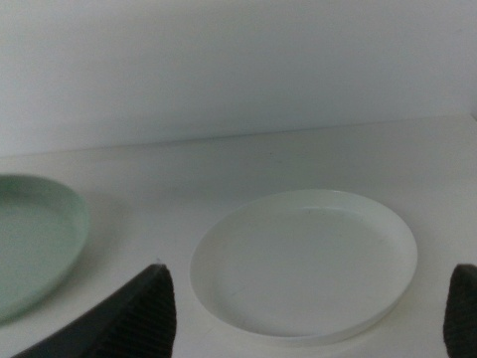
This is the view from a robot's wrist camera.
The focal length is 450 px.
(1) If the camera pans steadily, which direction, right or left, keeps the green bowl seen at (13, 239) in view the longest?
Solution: left
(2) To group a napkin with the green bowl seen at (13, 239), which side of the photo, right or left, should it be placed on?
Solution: left
